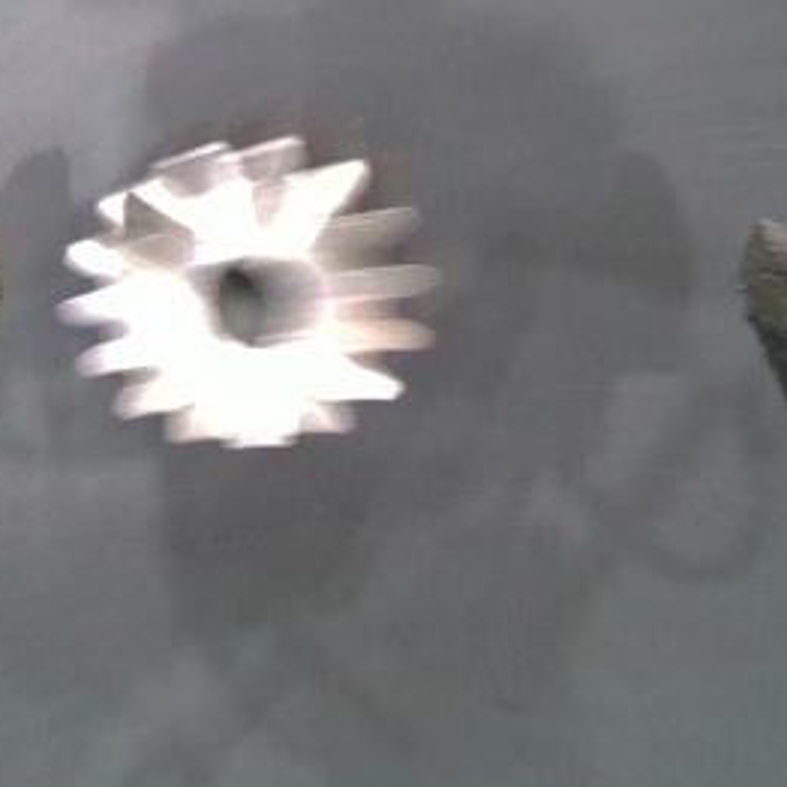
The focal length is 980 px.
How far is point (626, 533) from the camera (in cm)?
19.3
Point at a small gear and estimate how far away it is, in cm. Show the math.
Position in the image: (271, 370)
Edges: (249, 148), (249, 446)
Apparent size = 446 − 148 = 298 px
Real size ≈ 5.4 cm
Depth = focal length × real size ÷ apparent size = 980 × 5.4 ÷ 298 = 17.8 cm
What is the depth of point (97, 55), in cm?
16.1
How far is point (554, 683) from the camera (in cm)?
20.9
